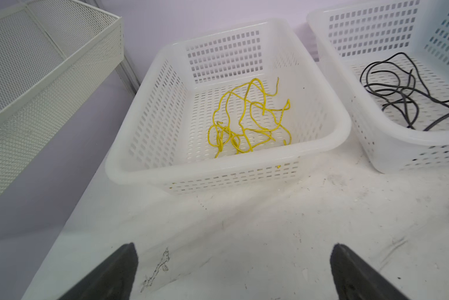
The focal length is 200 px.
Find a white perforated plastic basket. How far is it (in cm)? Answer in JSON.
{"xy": [161, 152], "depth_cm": 30.3}
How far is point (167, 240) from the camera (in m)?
0.258
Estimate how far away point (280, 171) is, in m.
0.239
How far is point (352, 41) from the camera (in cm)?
41.7
